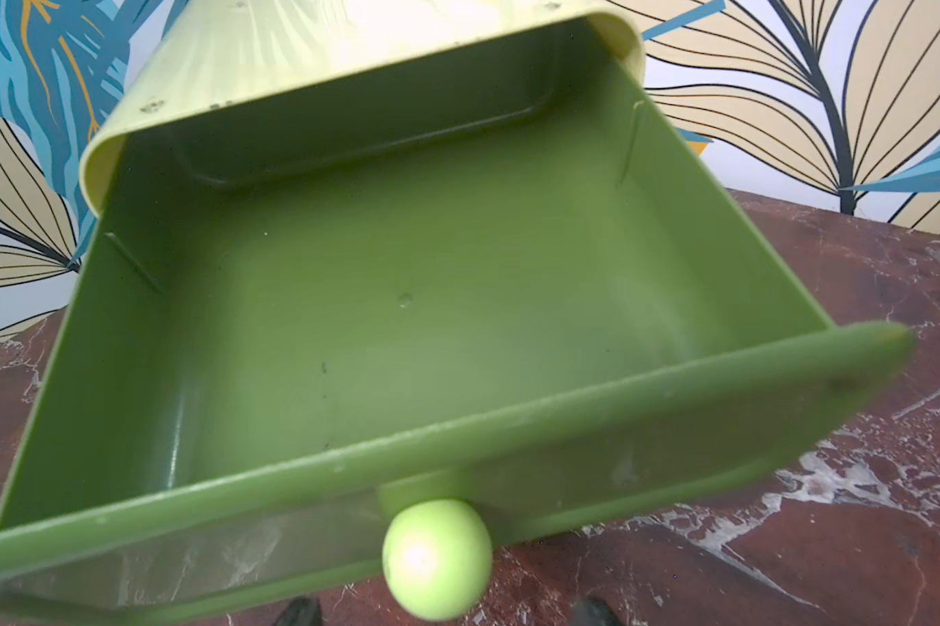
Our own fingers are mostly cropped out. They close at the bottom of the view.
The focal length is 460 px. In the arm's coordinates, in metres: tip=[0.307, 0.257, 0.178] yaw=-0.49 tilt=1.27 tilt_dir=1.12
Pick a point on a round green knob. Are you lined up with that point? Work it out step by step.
Round green knob: pixel (438, 539)
Going straight down, the gripper lands at: (446, 621)
Gap right in the picture ≈ 0.001 m
Gap up in the picture ≈ 0.009 m
Picture right, in the arm's axes = (cos(yaw), sin(yaw)) = (cos(-0.49), sin(-0.49)) = (0.882, -0.471)
Picture up, in the arm's axes = (-sin(yaw), cos(yaw)) = (0.471, 0.882)
Move = gap right * picture right + gap up * picture up = 0.001 * (0.882, -0.471) + 0.009 * (0.471, 0.882) = (0.005, 0.007) m
Goal = tip + move = (0.307, 0.257) + (0.005, 0.007) = (0.312, 0.264) m
Distance to move = sqrt(0.005^2 + 0.007^2) = 0.009 m
Lined up (within 0.02 m)? 0.009 < 0.02, so yes
